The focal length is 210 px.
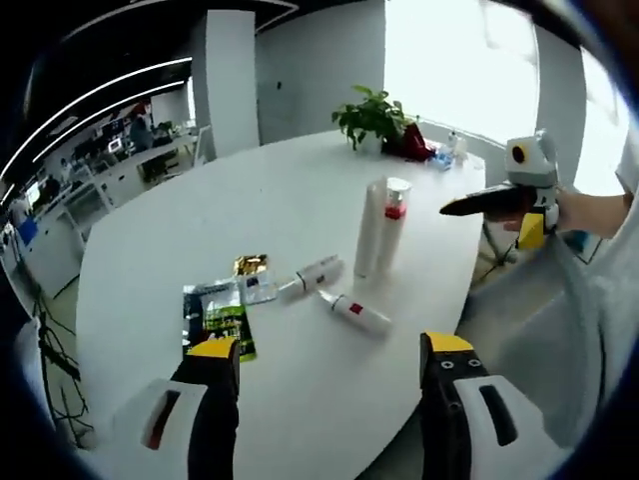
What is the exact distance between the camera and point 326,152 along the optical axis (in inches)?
38.81

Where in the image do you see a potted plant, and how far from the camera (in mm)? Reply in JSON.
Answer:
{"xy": [371, 116], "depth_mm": 842}

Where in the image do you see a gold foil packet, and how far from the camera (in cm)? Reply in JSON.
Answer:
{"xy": [250, 264], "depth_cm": 38.1}

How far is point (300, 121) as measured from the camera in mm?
2874

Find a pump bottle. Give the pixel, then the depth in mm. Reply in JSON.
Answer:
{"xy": [393, 222], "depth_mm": 295}

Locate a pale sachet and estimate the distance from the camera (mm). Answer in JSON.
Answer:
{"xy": [258, 289], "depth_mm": 336}

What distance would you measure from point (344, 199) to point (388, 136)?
1.950 feet

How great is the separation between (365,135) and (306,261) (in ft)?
2.636

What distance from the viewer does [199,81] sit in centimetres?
180.9

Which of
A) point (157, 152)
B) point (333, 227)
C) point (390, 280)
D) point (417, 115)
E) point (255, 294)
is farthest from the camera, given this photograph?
point (157, 152)

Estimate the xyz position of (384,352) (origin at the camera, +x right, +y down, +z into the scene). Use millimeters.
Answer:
(84, 154, 252)

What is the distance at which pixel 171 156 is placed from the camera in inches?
95.78

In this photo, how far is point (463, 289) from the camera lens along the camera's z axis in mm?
330

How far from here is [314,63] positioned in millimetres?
2195

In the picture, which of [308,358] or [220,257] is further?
[220,257]

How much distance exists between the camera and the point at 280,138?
10.683 ft

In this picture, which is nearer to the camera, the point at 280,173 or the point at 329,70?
the point at 280,173

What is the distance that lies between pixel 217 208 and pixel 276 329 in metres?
0.428

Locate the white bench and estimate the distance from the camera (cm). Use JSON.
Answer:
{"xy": [160, 250], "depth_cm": 41.1}

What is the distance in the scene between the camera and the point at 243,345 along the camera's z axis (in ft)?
0.842

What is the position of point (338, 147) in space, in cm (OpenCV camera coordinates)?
(8.4, -50.3, 107.7)

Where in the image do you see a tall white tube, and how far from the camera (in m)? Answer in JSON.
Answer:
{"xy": [369, 230], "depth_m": 0.265}

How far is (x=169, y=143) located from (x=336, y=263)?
2923 millimetres
